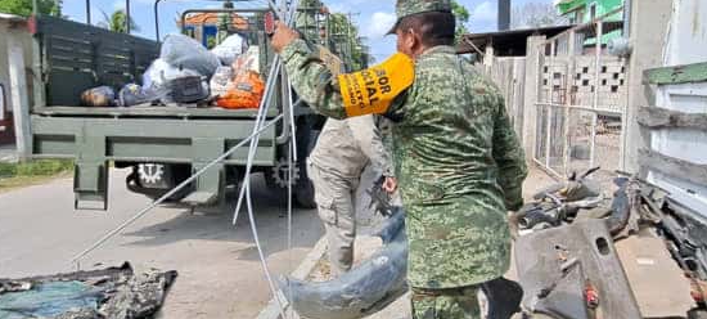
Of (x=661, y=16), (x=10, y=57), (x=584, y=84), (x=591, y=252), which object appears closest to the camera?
(x=591, y=252)

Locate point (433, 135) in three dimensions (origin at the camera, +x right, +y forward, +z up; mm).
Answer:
(268, 1830, 80)

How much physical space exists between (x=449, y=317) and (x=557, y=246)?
1.41m

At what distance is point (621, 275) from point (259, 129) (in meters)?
1.92

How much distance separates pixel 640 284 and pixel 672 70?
1.55 meters

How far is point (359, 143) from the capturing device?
3539 millimetres

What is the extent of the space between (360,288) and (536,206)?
1.71 metres

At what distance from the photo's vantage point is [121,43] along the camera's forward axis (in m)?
5.53

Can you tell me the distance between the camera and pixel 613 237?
324 centimetres

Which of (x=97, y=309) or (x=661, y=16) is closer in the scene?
(x=97, y=309)

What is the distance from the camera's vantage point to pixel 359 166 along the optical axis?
3661mm

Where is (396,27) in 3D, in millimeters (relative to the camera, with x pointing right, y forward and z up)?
(158, 2003, 486)

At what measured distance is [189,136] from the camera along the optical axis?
4130 millimetres

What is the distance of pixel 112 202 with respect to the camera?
6.66 m

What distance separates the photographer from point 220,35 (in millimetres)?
6790

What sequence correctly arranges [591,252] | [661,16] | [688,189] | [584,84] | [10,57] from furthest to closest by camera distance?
[10,57]
[584,84]
[661,16]
[688,189]
[591,252]

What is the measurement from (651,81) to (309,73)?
3.17m

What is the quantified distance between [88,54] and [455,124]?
4334mm

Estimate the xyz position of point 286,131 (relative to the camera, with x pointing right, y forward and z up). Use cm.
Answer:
(-42, 340, 17)

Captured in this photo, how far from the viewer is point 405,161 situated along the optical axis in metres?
1.92

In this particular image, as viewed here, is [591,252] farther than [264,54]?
No

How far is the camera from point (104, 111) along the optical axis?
4.34 metres

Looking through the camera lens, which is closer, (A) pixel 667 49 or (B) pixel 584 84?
(A) pixel 667 49
